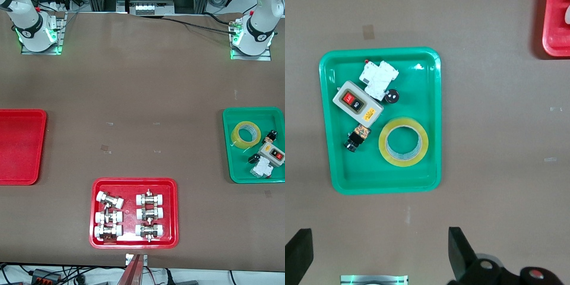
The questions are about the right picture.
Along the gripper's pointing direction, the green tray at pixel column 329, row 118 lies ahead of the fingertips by 0.362 meters.
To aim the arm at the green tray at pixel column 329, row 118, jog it 0.141 meters left and 0.089 meters up.
